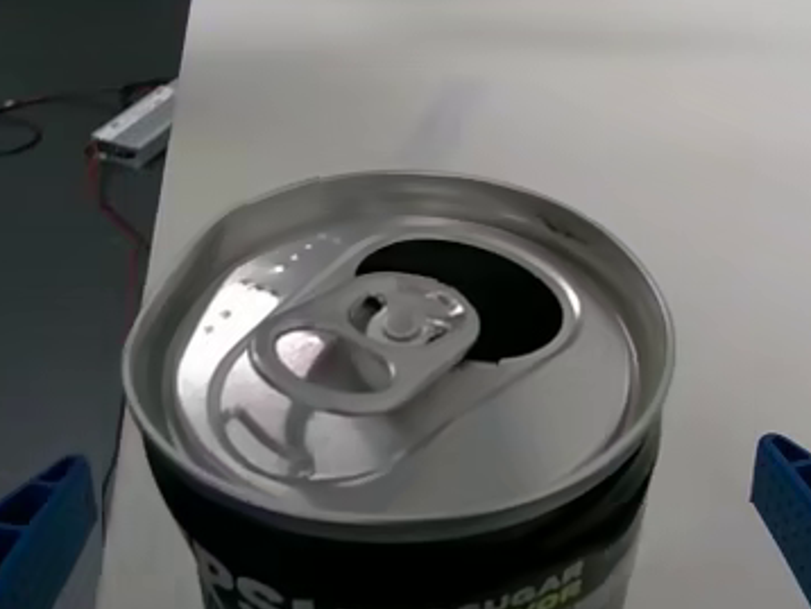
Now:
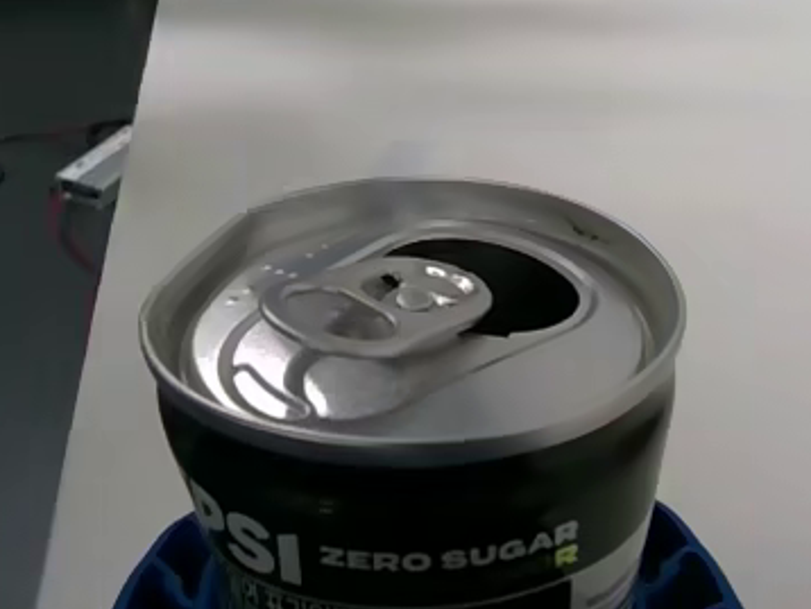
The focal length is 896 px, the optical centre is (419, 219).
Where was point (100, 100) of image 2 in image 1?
[133, 61]
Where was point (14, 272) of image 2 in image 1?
[53, 232]
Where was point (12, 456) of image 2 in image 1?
[55, 411]
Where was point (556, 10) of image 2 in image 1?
out of view
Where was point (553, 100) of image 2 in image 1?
[607, 42]
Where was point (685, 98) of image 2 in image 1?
[744, 39]
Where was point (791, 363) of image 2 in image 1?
out of view
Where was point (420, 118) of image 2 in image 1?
[470, 61]
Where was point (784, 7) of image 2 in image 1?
out of view
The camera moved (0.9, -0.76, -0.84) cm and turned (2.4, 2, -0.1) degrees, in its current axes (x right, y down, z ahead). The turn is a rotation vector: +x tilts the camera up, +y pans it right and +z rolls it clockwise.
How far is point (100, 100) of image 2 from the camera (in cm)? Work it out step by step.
In image 1: (133, 61)
Lens distortion: small
Without the rotation = (133, 61) rotated by (-2.4, -2, 0.1) degrees = (100, 97)
Parallax in y = 97 - 100 = -3 px, too small to triangulate
Depth by eye ~ 241.8 cm
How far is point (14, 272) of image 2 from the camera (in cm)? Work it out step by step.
In image 1: (53, 232)
Lens distortion: small
Without the rotation = (53, 232) rotated by (-2.4, -2, 0.1) degrees = (15, 269)
Parallax in y = 269 - 272 = -3 px, too small to triangulate
Depth by eye ~ 171.7 cm
